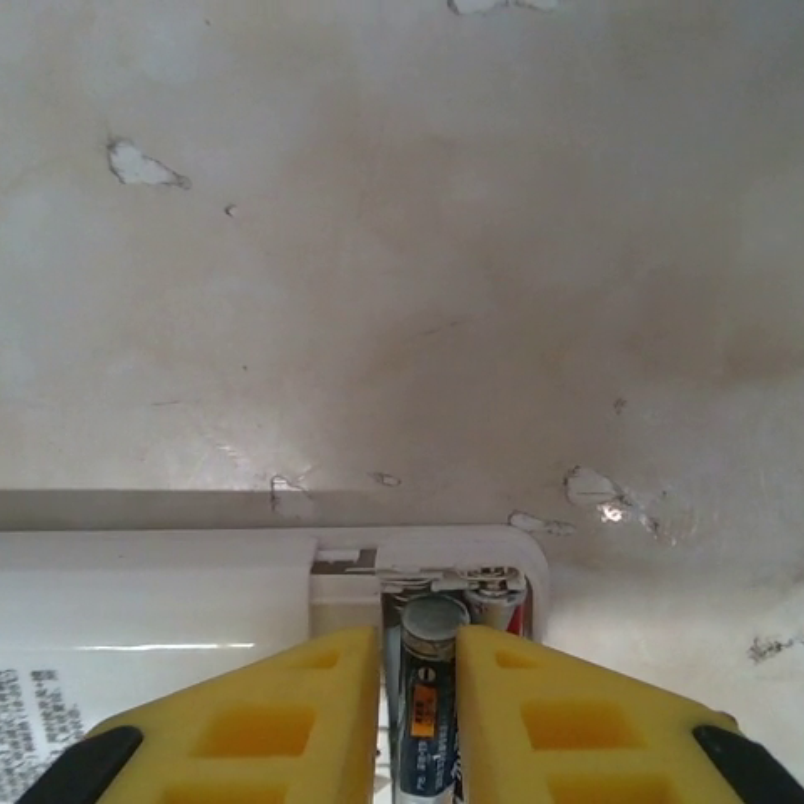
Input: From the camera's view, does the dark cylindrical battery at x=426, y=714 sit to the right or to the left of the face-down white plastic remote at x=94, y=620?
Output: right
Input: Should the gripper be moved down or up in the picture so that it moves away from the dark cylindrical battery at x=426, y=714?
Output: up
